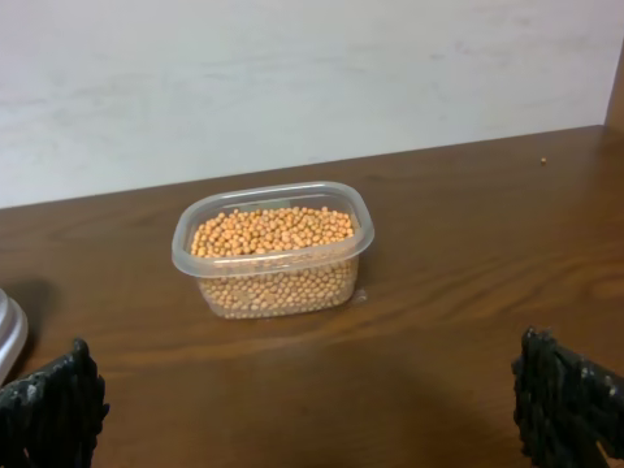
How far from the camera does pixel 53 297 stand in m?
0.403

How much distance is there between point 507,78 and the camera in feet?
2.009

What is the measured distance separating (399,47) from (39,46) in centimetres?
45.1

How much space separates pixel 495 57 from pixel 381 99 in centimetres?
17.0

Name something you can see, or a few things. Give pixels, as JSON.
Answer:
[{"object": "clear tub", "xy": [185, 250]}]

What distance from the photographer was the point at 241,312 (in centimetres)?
34.4

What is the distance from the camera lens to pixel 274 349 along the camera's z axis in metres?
0.325

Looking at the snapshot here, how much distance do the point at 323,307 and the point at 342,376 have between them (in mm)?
69

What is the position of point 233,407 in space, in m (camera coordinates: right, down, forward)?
(-0.053, 0.118, 0.284)

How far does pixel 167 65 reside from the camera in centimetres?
52.6

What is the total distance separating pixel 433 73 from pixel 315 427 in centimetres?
50.2

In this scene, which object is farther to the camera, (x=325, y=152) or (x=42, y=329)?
(x=325, y=152)

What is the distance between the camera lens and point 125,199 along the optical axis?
576 mm

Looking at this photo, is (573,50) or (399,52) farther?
(573,50)

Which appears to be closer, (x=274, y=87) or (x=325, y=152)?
(x=274, y=87)

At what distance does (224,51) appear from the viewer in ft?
1.739

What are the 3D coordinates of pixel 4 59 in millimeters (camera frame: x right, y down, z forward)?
(-372, -211, 492)

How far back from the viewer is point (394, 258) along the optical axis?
413mm
